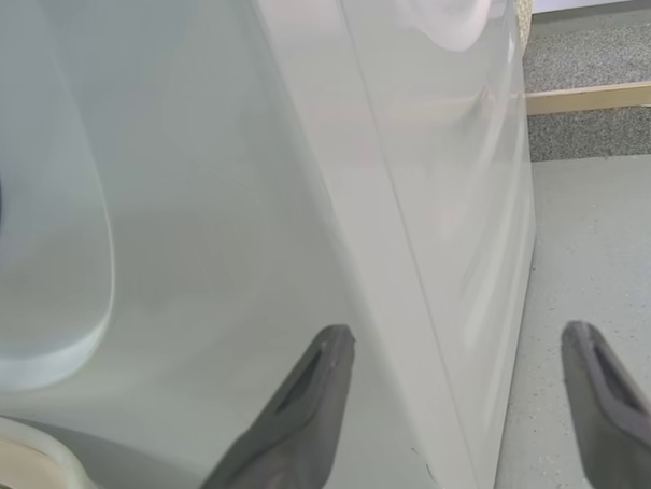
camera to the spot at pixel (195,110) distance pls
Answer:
17 centimetres
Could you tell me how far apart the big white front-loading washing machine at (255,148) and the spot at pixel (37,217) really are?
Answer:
14 centimetres
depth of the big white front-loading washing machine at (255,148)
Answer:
17 centimetres
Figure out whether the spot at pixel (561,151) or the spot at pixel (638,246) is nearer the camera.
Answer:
the spot at pixel (638,246)
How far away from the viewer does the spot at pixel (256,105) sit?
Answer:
16 centimetres
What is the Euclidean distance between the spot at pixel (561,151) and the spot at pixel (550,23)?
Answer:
27 centimetres
